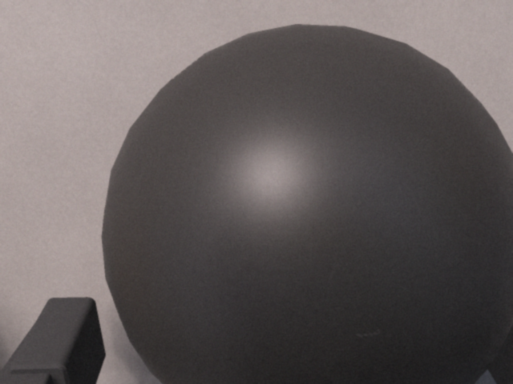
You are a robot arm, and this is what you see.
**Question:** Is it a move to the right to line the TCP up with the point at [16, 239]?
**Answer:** No.

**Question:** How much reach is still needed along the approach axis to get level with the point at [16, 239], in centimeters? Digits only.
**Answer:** 1.4

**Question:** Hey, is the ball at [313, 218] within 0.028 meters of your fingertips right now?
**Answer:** No.

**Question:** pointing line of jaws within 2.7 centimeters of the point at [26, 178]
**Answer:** No.

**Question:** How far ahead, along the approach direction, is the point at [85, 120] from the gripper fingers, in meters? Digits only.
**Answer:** 0.016

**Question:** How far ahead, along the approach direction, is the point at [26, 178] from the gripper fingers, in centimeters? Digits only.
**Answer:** 1.5

